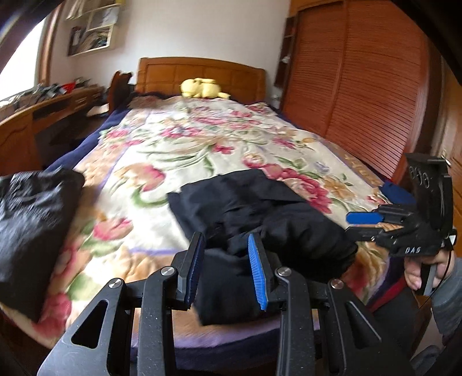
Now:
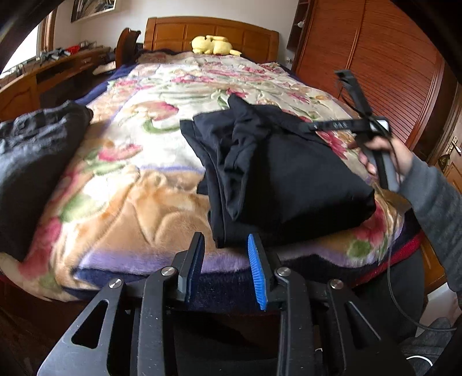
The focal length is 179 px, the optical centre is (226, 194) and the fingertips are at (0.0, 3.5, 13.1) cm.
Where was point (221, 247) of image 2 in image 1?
[205, 325]
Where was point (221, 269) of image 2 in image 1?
[202, 346]
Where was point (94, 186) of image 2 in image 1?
[93, 268]
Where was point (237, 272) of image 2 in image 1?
[215, 346]
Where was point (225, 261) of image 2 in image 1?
[206, 340]
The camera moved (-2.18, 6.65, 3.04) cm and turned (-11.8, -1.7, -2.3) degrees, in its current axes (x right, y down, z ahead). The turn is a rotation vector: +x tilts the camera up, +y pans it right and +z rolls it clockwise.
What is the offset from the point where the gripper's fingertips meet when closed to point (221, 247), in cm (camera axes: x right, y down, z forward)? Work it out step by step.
Same point in image 1: (205, 325)
Lens distortion: too large to triangulate
Depth by eye: about 14.4 cm
Right of the camera = (x - centre x) * depth / focal length = (221 - 226) * 14.4 / 179 = -0.4 cm
Down from the camera = (y - centre y) * depth / focal length = (247 - 194) * 14.4 / 179 = 4.3 cm
Offset = (right, down, depth) - fingertips = (-0.4, 4.3, 14.4) - (0.0, 3.5, 13.1) = (-0.4, 0.8, 1.3) cm
Between the fingers? maybe
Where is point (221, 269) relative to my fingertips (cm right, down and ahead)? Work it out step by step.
Same point in image 1: (202, 346)
Lens distortion: too large to triangulate
Depth by eye: about 13.9 cm
Right of the camera: about -0.5 cm
Down from the camera: about 6.2 cm
Offset = (right, down, depth) - fingertips = (-0.5, 6.2, 13.9) - (0.0, 3.5, 13.1) = (-0.5, 2.7, 0.8) cm
Between the fingers? no
